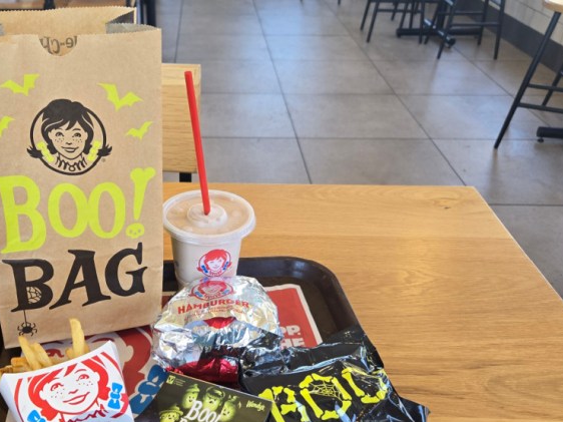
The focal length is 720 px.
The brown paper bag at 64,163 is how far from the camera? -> 0.566 m.
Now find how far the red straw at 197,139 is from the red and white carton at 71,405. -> 0.249 m.
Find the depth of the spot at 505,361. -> 0.624 m.
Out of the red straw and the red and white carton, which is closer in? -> The red and white carton.
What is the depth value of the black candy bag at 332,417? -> 0.530 m.
